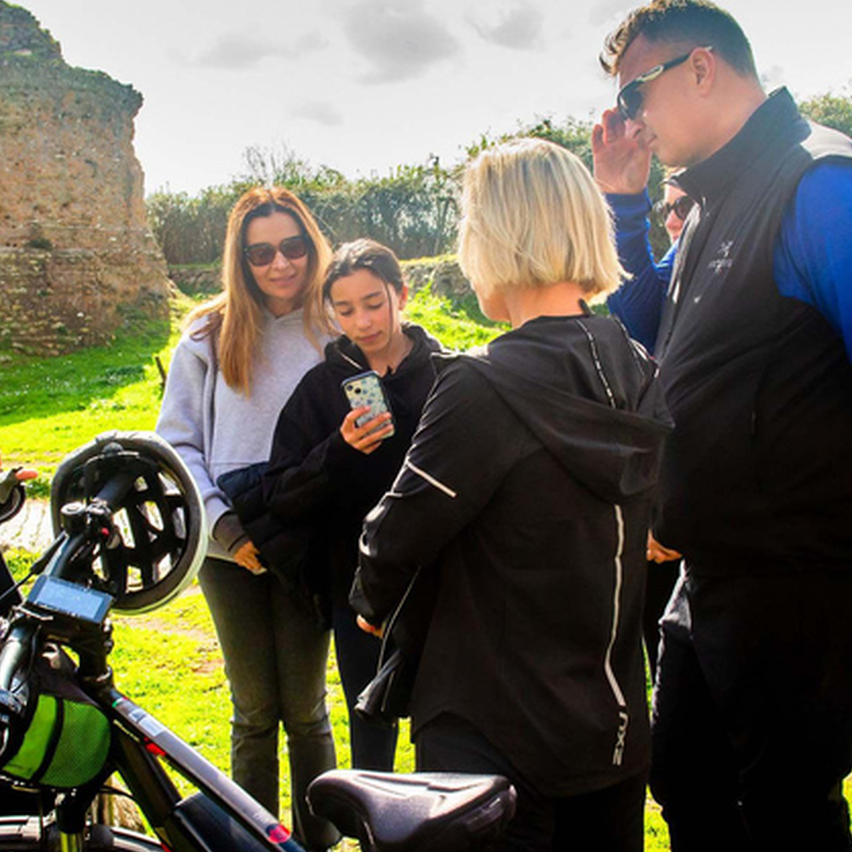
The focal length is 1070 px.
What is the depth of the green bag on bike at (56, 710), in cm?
205.9
